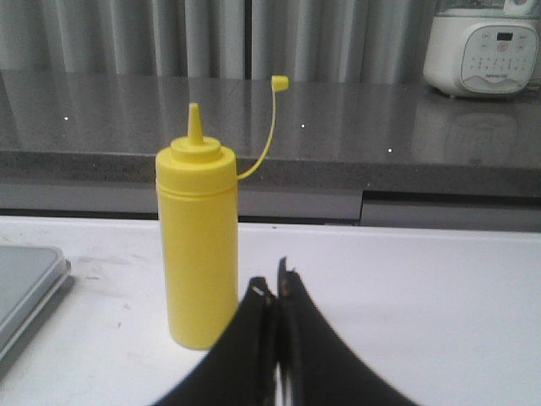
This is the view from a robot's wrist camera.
The z-distance from the camera to the white appliance near 482,51 is 0.794m.
In camera coordinates, the bottle near 199,245 has a depth of 0.316m.
The spot at 222,17 and the white appliance near 482,51 sit about 0.604m from each other.
A string stretched from the bottle near 199,245 to the spot at 322,175 would measure 0.251m.
The distance between the lens and the spot at 208,244 is 0.318m.
